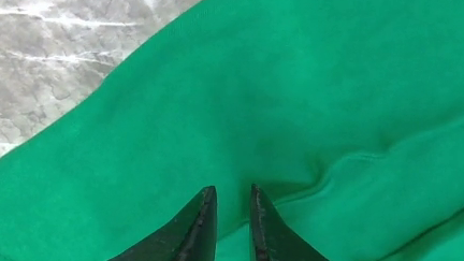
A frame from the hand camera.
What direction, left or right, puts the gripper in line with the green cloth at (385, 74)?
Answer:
right
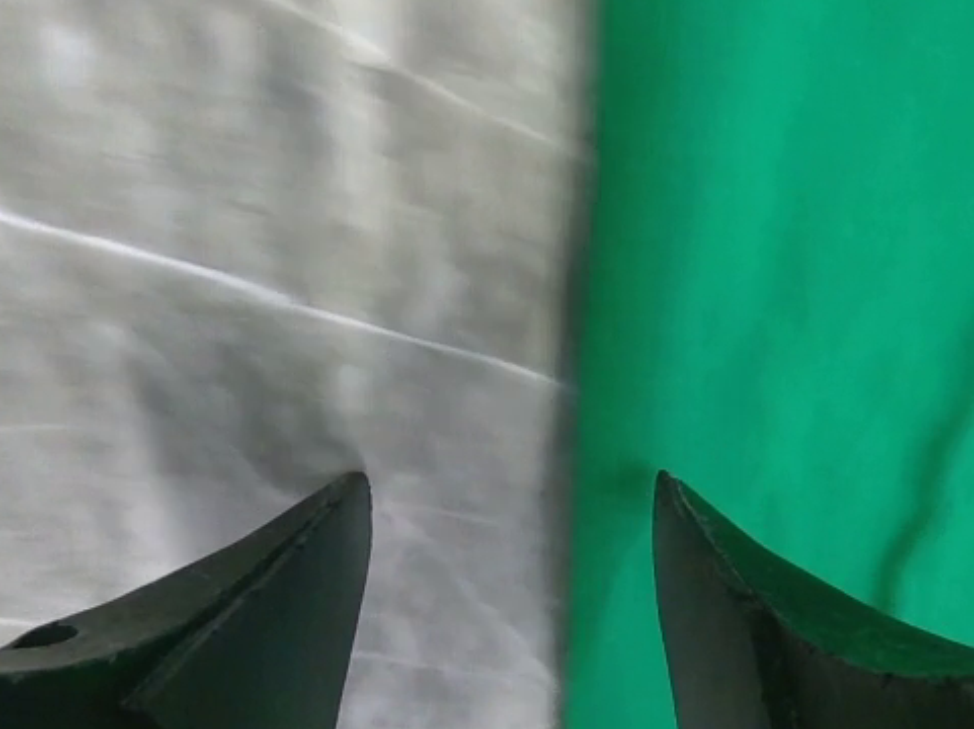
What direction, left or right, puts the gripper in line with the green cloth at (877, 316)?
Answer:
right
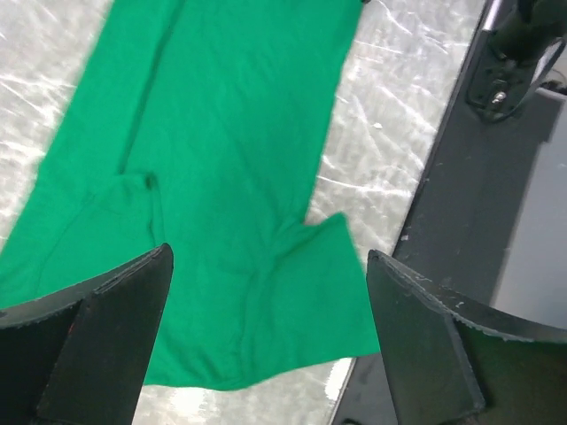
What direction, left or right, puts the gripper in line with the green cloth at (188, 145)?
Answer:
left
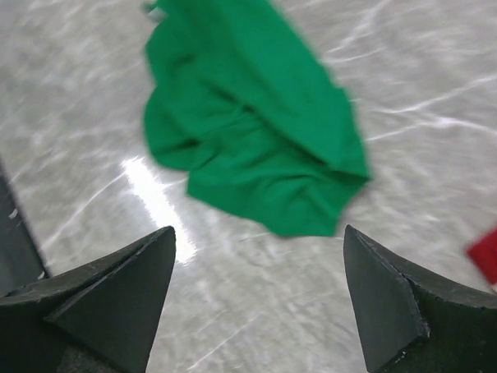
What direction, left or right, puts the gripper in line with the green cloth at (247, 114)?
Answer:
left
